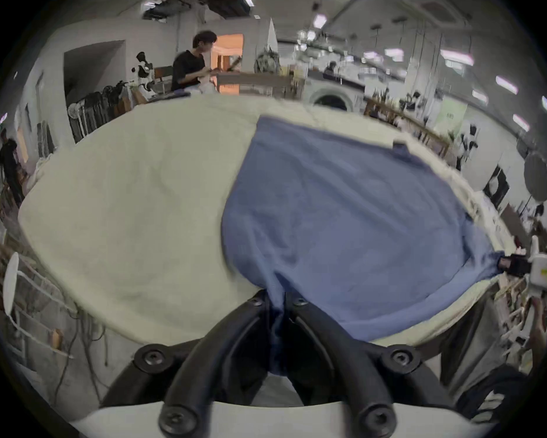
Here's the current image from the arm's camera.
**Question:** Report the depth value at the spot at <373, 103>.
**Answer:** 121.5 cm

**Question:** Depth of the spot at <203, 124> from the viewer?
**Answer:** 36.8 cm

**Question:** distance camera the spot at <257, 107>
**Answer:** 54.5 cm

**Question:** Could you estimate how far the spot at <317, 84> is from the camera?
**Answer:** 115.0 cm

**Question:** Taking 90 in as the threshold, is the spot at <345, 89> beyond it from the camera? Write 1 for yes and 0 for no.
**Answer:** 0

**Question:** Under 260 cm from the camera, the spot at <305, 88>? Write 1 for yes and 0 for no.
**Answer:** 1

